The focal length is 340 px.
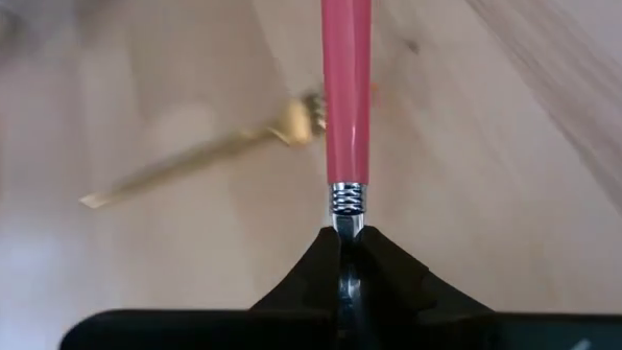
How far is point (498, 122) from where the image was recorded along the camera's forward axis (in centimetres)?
13.4

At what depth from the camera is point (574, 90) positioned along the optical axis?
0.418 feet

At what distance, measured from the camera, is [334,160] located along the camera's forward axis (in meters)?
0.106

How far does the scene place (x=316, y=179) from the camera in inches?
6.20

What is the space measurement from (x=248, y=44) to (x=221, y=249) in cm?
11.5

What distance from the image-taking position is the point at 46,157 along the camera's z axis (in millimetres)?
240

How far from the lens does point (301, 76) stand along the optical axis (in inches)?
6.91

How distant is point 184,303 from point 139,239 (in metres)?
0.048

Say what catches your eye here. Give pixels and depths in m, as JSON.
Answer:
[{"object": "pink handle", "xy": [348, 85], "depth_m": 0.106}, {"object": "gold fork", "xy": [204, 153], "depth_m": 0.186}]

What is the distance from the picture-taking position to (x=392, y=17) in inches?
6.49

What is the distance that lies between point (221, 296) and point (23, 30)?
30.6cm

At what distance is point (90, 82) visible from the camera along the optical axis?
0.243 metres

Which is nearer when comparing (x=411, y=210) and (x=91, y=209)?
(x=411, y=210)

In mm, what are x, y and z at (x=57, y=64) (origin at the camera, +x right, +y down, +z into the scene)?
(-197, -86, 265)

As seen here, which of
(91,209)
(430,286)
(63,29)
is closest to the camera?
(430,286)

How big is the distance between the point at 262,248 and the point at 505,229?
103 mm

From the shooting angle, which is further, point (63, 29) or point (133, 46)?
point (63, 29)

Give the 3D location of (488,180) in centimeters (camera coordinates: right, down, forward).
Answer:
(6.9, 0.2, 13.0)
